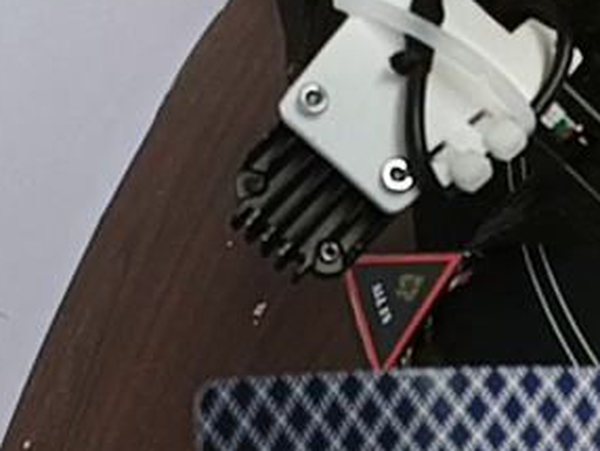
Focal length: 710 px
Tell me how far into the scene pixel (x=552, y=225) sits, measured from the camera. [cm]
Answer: I'd say 21.1 cm.
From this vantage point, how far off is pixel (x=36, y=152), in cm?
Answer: 43.5 cm from the camera.
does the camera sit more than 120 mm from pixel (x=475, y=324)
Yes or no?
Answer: yes
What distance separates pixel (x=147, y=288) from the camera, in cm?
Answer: Looks like 40.5 cm.
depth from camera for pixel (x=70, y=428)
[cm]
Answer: The depth is 40.9 cm.
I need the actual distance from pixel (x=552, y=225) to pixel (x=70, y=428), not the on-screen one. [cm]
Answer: Somewhere around 32.2 cm.
